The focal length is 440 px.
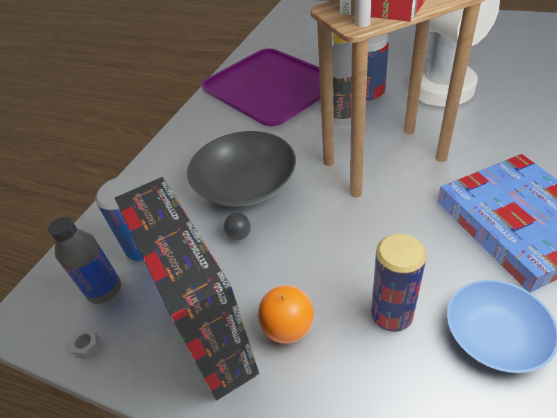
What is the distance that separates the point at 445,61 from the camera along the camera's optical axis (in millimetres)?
831

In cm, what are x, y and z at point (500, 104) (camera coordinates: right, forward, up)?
(43.1, 85.9, 20.3)

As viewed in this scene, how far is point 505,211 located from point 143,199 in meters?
0.489

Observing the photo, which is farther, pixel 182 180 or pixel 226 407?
pixel 182 180

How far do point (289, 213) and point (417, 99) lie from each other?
0.304 m

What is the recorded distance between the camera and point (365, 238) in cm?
66.5

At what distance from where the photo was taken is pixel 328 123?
722mm

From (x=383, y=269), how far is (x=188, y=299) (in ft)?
0.688

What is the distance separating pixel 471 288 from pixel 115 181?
500 millimetres

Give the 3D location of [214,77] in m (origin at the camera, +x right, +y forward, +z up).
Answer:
(-0.150, 1.035, 0.306)

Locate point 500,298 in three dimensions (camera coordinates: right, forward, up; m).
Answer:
(0.280, 0.558, -0.113)

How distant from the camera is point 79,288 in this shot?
0.612m

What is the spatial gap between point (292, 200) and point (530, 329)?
0.381 meters

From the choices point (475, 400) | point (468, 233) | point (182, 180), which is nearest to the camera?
point (475, 400)

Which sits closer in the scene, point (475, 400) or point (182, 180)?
point (475, 400)

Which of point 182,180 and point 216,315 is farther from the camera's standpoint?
point 182,180

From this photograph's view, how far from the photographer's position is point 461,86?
66.1 centimetres

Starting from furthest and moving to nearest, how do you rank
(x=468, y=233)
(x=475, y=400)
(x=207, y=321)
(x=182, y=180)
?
(x=182, y=180) > (x=468, y=233) > (x=475, y=400) > (x=207, y=321)

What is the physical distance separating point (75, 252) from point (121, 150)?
1639mm

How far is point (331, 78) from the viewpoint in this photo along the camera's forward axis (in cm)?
66.8

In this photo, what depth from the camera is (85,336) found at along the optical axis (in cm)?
58.7

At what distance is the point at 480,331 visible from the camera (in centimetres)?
54.1

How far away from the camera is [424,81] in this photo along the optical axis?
0.878 m
